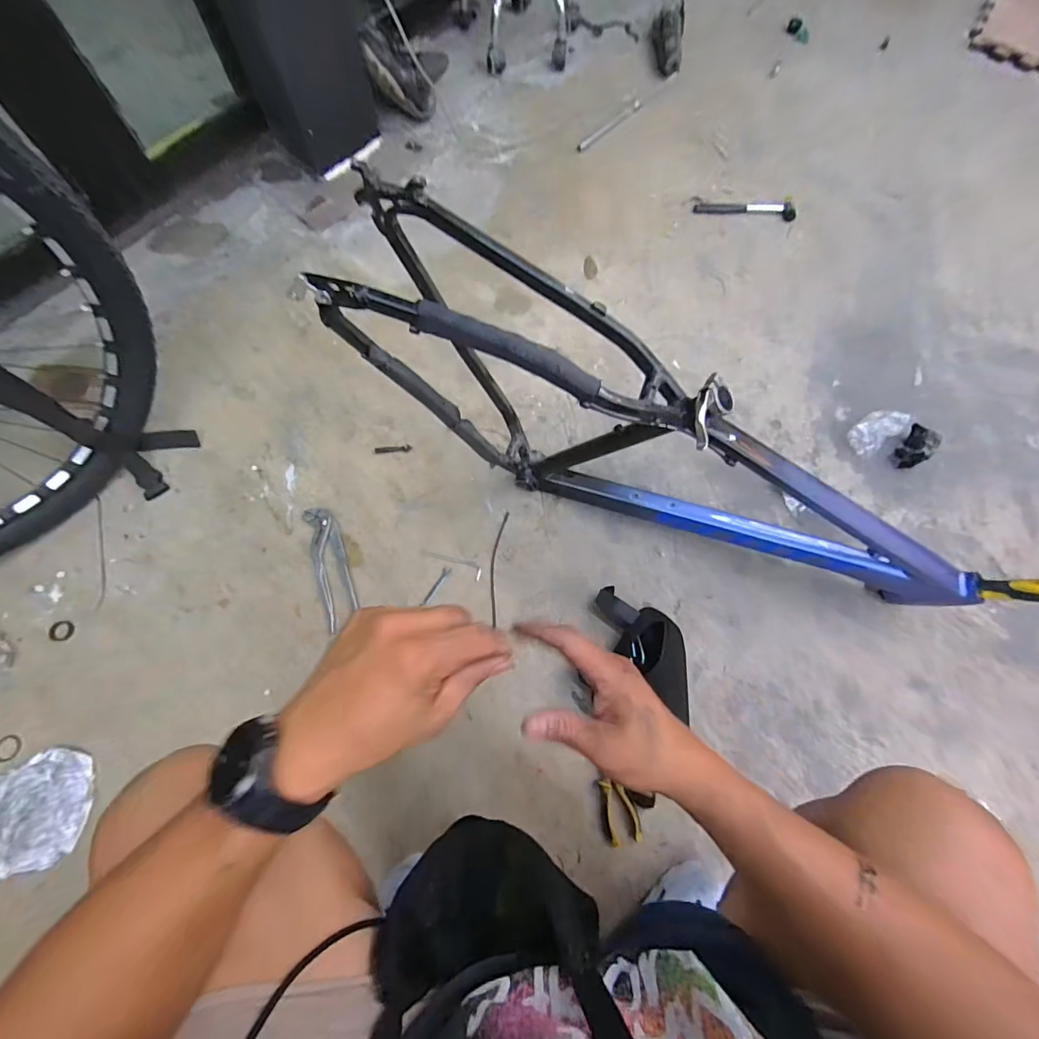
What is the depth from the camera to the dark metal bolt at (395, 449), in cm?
92.5
